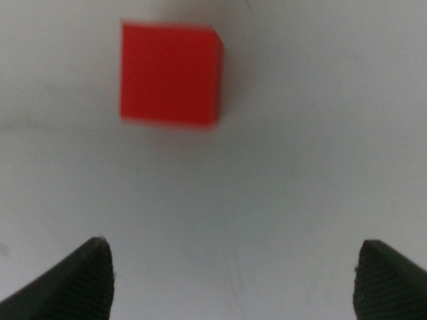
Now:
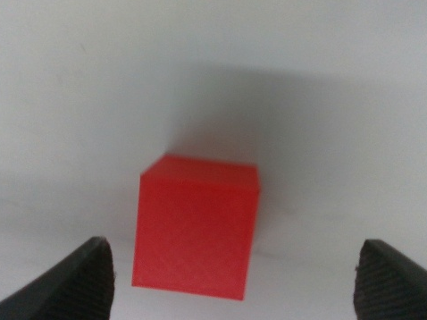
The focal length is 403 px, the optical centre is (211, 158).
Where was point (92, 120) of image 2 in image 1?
out of view
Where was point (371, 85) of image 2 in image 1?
out of view
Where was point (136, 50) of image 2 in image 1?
out of view
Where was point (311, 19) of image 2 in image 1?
out of view
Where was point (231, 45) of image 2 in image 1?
out of view
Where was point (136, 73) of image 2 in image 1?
out of view
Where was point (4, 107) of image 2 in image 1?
out of view
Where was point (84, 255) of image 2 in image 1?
on the gripper
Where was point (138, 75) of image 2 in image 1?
out of view
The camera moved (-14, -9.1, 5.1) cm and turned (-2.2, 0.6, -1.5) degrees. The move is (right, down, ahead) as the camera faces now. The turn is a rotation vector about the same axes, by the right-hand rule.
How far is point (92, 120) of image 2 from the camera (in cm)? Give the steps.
In image 1: out of view, so can't triangulate
Estimated depth ≈ 21.3 cm
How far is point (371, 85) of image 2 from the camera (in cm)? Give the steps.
In image 1: out of view, so can't triangulate
Estimated depth ≈ 20.4 cm
